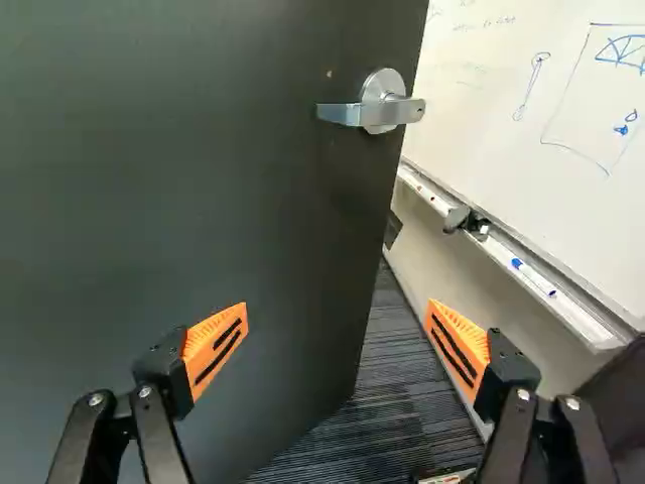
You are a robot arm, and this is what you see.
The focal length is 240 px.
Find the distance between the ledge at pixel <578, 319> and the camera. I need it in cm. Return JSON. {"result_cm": 46.6}
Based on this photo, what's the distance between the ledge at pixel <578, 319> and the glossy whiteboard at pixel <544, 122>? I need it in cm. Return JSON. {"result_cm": 43.8}
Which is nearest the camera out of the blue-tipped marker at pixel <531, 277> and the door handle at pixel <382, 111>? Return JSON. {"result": "door handle"}
